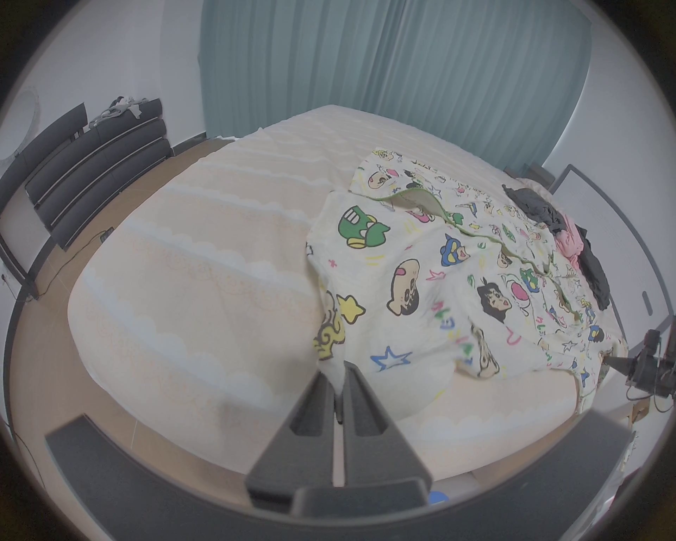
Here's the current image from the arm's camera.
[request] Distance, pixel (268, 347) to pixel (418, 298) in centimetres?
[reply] 10.6 cm
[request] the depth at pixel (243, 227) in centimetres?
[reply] 16.1 cm
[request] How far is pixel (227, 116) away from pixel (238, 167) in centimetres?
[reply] 194.4 cm
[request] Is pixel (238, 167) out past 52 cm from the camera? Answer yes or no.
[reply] no
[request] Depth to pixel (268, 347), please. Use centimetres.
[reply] 10.2 cm
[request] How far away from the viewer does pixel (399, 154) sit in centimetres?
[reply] 38.5 cm
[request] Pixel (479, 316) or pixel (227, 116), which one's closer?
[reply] pixel (479, 316)
